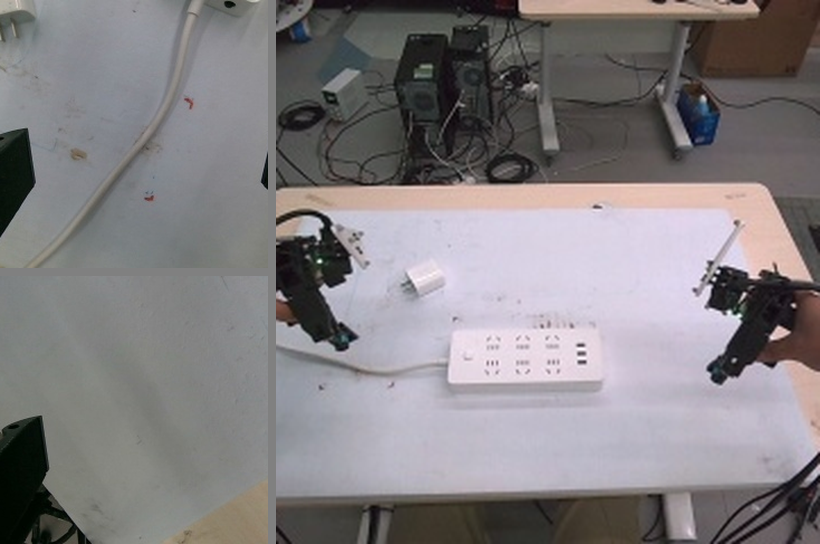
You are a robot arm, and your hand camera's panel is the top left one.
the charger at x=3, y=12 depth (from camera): 18.4 cm
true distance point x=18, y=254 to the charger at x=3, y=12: 22.4 cm
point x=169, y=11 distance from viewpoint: 21.0 cm
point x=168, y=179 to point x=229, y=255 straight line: 10.0 cm
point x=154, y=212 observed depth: 23.5 cm
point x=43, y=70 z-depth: 21.7 cm
